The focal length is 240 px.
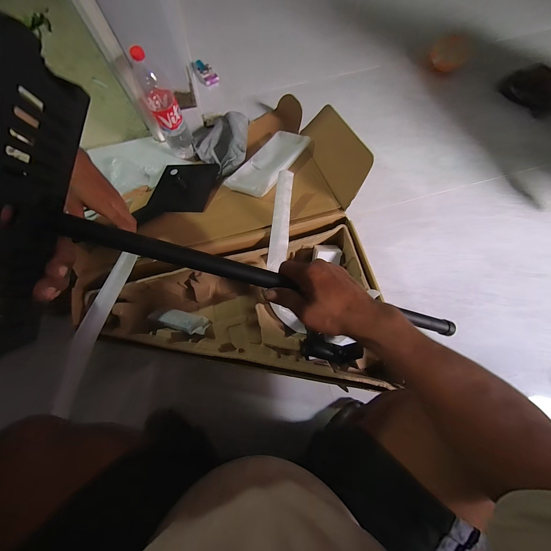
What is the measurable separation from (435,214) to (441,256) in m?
0.14

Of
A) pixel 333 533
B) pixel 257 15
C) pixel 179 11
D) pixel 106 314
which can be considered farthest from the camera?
pixel 257 15

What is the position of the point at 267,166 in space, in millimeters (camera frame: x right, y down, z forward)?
(-25, -350, 771)

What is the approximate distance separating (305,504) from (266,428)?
437 millimetres

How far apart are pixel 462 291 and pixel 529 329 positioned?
20.9 centimetres

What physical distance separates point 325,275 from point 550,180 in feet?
3.24

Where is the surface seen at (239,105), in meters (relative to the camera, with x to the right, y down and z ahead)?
(-0.137, -0.653, 0.923)

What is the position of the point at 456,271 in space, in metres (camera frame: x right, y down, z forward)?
(0.554, -0.013, 0.739)

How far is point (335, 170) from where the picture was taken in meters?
0.71

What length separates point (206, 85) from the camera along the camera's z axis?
3.135ft

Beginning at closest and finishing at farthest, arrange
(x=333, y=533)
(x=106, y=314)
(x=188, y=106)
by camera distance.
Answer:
(x=333, y=533) → (x=106, y=314) → (x=188, y=106)

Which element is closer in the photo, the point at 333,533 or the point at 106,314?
the point at 333,533

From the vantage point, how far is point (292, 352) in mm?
605

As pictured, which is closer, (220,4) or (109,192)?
(109,192)

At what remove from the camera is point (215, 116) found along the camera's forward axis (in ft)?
2.94

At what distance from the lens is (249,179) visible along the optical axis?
743mm

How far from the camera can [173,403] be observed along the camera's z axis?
62.5cm

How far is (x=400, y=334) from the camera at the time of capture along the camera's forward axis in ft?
0.85

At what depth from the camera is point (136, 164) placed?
2.775 ft

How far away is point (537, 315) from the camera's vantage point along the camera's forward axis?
708 mm

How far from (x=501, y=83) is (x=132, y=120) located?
143.1cm

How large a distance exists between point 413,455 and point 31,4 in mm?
2289

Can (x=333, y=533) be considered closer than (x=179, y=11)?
Yes
